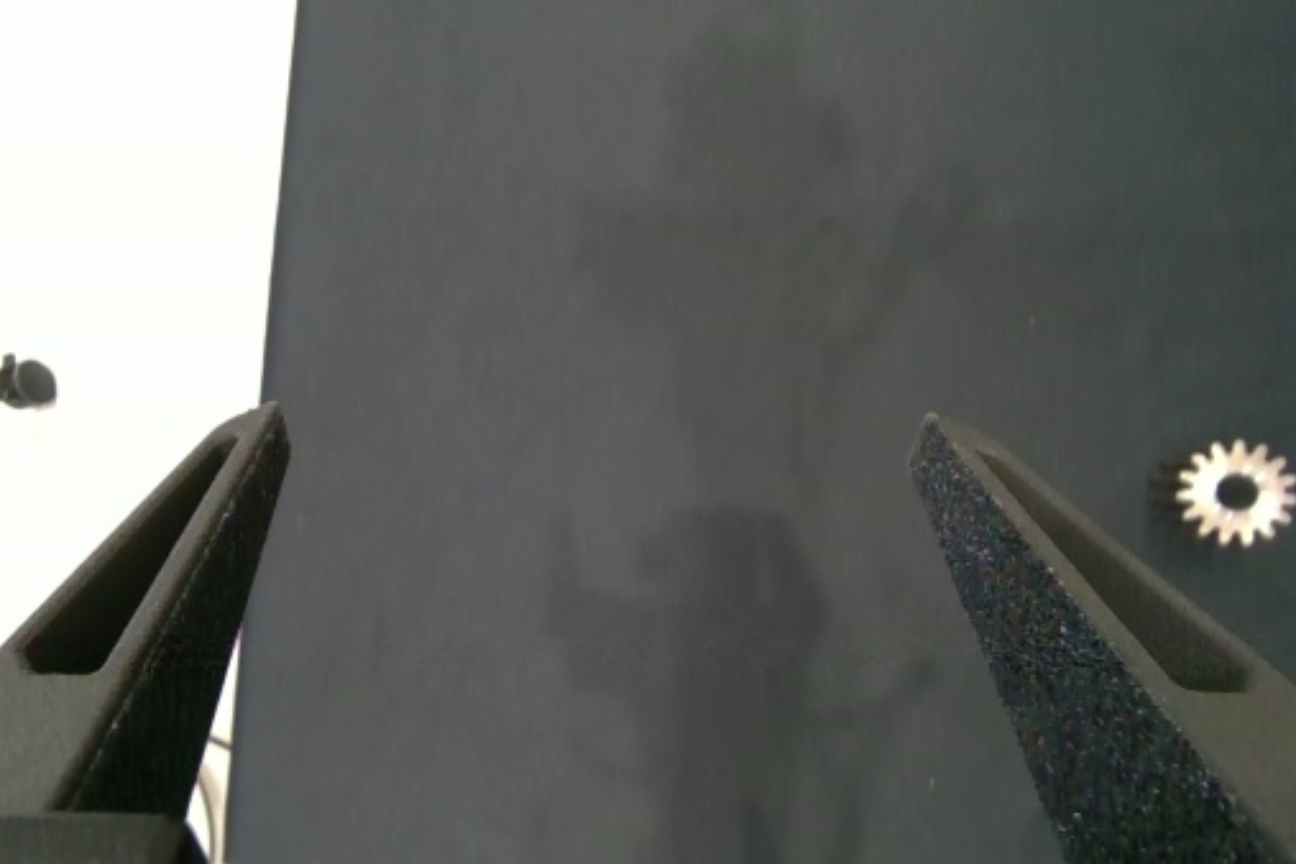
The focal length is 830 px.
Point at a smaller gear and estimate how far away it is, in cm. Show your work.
Pixel: (1238, 497)
Opposite edges: (1237, 440), (1237, 538)
Span in pixels = 538 - 440 = 98 px
Physical span: about 3.9 cm
Depth = focal length * physical span / span in pixels = 830 * 3.9 / 98 = 33.0 cm
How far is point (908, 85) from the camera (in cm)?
38.8
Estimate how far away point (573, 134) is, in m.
0.422
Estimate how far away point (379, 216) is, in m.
0.444
